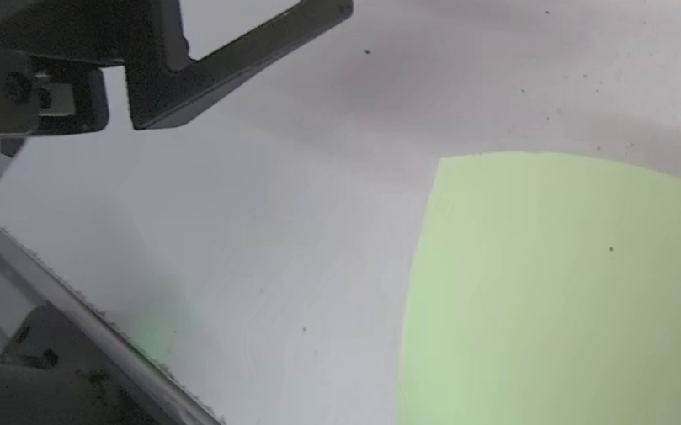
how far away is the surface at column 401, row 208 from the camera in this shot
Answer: Around 30.4cm
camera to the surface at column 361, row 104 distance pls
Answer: Around 34.5cm
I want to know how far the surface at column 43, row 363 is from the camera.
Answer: Around 38.3cm
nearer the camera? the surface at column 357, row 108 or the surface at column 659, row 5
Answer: The surface at column 659, row 5
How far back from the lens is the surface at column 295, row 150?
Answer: Around 36.4cm
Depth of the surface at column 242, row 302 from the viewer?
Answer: Around 34.8cm
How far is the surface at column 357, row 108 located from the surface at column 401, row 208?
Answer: Around 7.2cm
